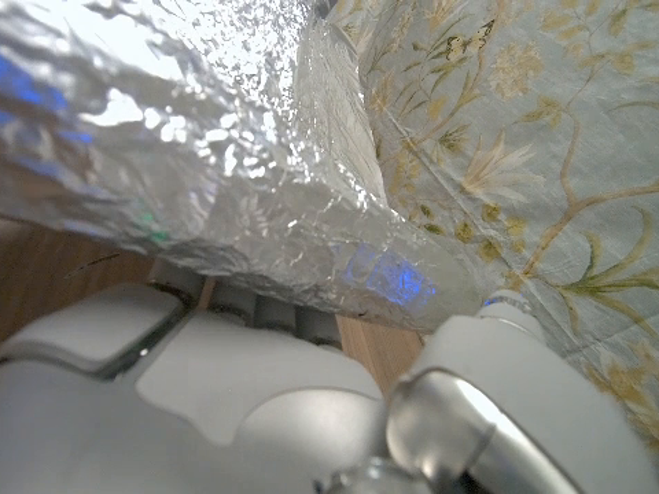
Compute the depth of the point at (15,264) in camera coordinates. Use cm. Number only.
14.9
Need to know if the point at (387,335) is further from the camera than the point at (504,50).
No.
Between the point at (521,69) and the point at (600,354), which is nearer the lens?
point at (600,354)
